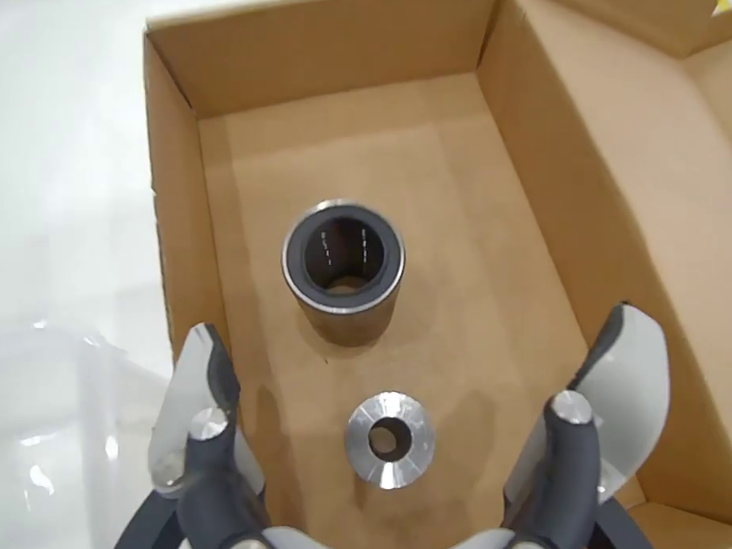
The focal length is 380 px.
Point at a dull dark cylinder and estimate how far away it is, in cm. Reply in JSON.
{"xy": [342, 257], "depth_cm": 18.9}
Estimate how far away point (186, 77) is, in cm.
22.2
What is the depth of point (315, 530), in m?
0.19
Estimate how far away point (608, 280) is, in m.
0.20
